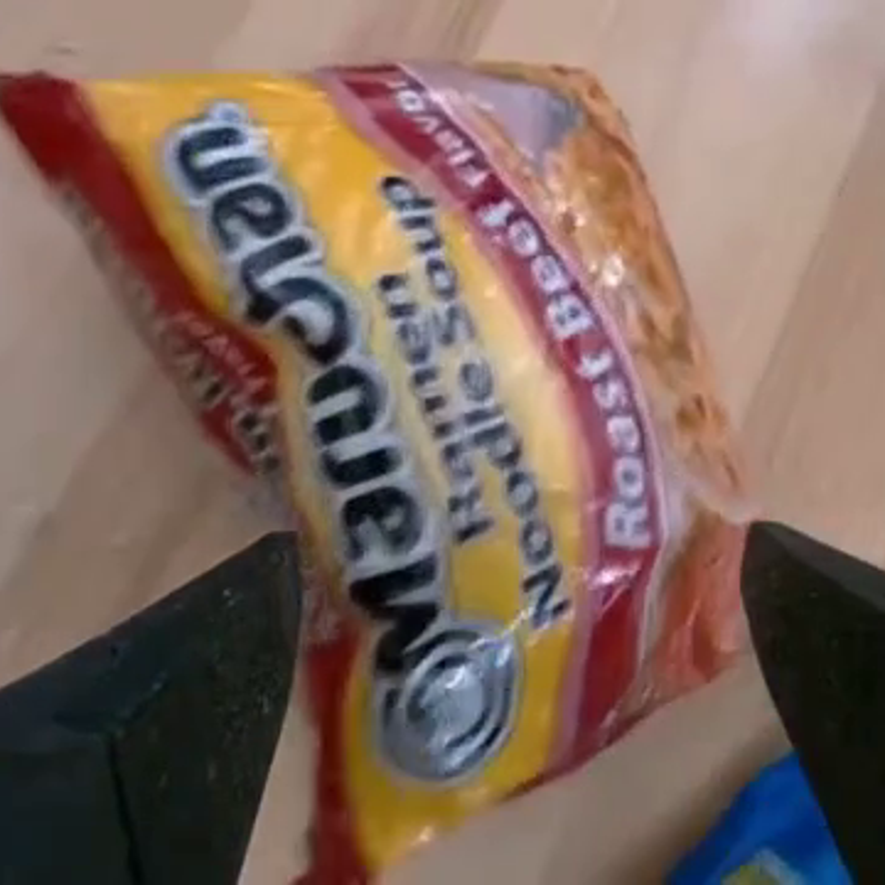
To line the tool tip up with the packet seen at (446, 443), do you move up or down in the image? Up.
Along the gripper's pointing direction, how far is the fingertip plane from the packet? 0.6cm.
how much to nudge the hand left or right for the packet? 0.9cm left.
